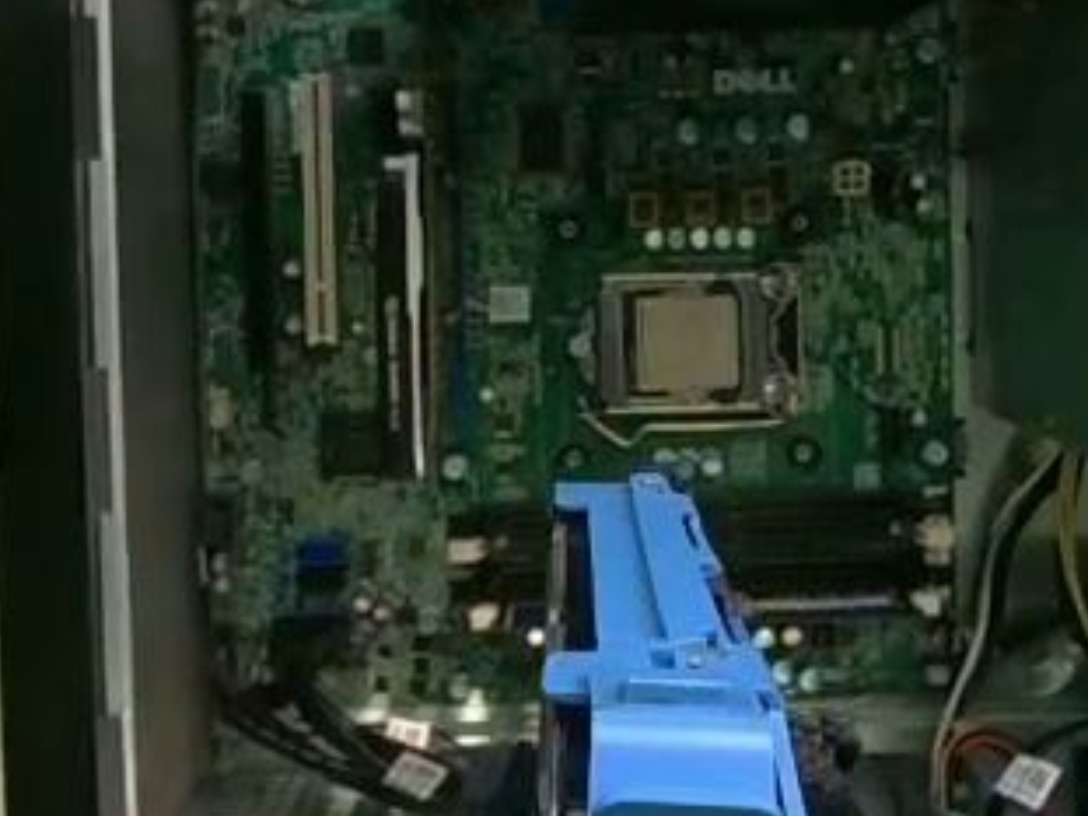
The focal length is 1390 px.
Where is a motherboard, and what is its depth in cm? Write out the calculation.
Pixel: (523, 243)
Edge pixels: (204, 334), (949, 315)
Apparent span = √((949 − 204)² + (334 − 315)²) = 745 px
Real span ≈ 24.1 cm
Depth = focal length × real span / apparent span = 1390 × 24.1 / 745 = 45.0 cm
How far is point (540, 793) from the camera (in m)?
0.14
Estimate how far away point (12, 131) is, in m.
0.29
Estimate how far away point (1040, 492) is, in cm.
44.2
